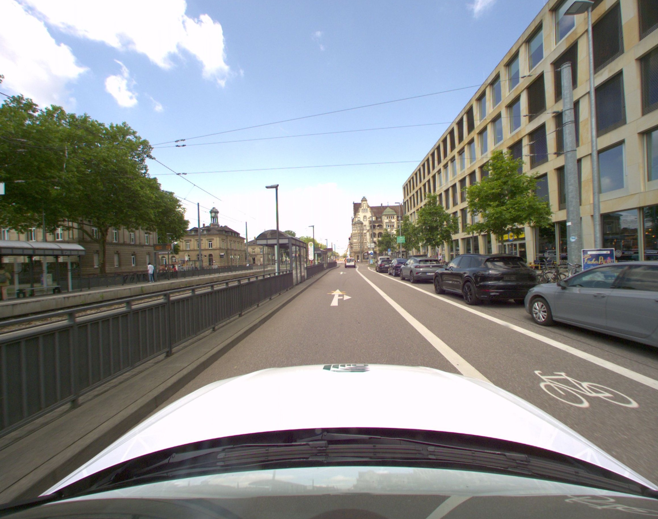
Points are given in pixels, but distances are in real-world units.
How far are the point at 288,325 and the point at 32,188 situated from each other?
2354cm

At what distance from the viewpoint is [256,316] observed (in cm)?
709

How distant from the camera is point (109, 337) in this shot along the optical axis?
3236mm

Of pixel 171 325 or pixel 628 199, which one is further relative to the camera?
pixel 628 199

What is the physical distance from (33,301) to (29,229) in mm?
28797

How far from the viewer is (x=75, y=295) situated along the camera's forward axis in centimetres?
1596

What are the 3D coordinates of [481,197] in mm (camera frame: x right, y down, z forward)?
(8454, -3378, 14925)

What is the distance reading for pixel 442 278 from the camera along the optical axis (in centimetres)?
1113

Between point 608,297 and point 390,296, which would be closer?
point 608,297

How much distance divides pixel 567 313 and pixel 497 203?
11.3 meters

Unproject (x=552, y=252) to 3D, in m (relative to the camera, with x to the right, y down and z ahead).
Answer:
(16.77, -0.48, 19.94)

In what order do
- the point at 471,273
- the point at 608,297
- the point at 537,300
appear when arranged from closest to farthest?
the point at 608,297 < the point at 537,300 < the point at 471,273

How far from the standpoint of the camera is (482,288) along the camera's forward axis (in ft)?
26.6

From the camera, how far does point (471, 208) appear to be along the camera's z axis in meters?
14.7

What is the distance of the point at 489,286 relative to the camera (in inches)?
318

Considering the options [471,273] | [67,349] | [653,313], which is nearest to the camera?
[67,349]

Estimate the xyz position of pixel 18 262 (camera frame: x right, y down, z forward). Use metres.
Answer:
(-16.80, 0.14, 15.90)

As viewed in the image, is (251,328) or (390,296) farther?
(390,296)

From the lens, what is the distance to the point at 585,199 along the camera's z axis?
1649 centimetres

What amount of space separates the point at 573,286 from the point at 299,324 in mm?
5767

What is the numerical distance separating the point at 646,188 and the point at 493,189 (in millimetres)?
7504

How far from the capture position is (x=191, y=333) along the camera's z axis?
484 centimetres

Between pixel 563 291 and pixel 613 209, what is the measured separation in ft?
49.4
